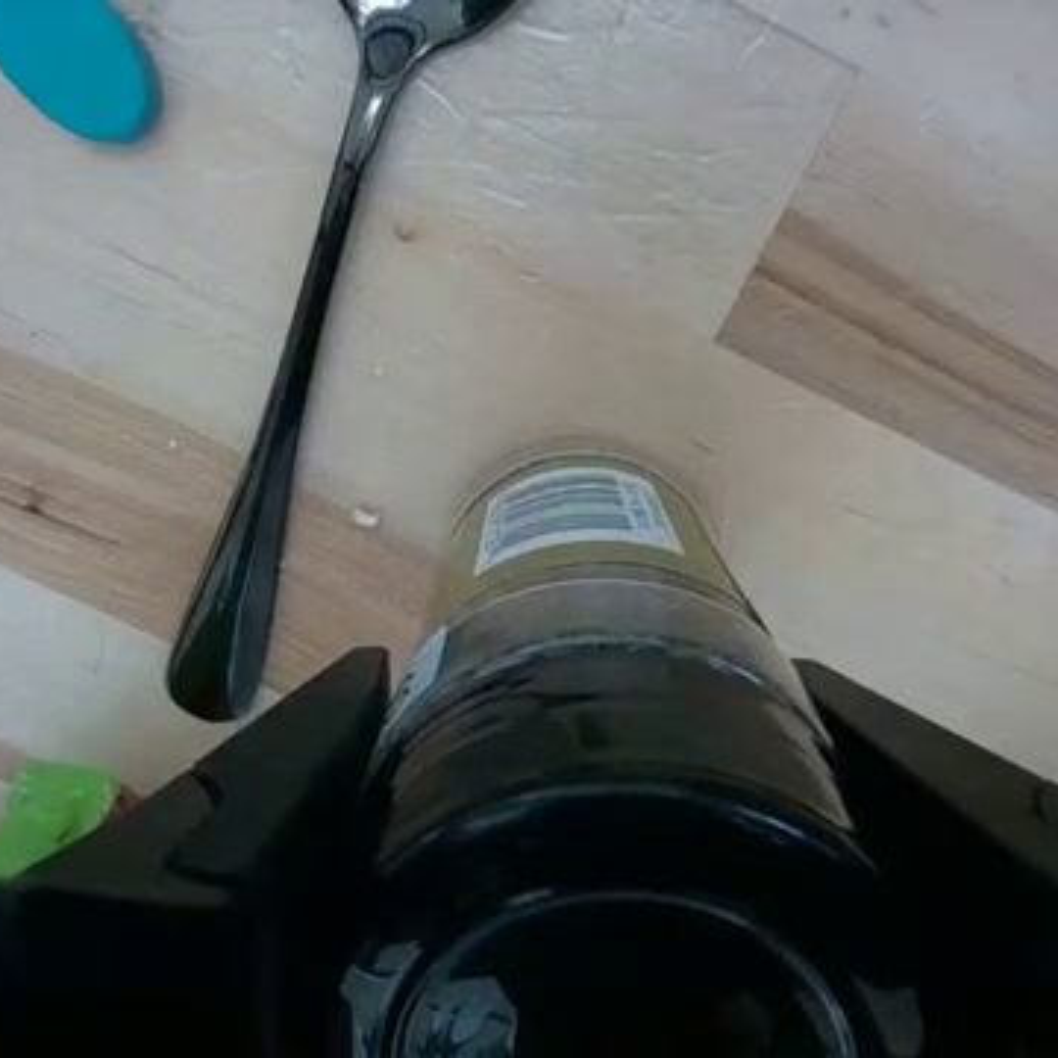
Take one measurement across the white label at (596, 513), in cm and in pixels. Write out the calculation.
True size: about 2.2 cm
Opposite edges: (487, 525), (662, 507)
Size in pixels = sqrt((662 - 487)^2 + (525 - 507)^2) = 176 px
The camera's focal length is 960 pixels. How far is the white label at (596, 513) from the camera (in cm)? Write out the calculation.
Distance from the camera = focal length * true size / size in pixels = 960 * 2.2 / 176 = 12.0 cm
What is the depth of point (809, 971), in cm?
6.1
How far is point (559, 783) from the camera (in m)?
0.06
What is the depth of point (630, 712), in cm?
7.0
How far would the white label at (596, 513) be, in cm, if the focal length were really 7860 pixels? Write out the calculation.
Distance from the camera = focal length * true size / size in pixels = 7860 * 2.2 / 176 = 98.2 cm
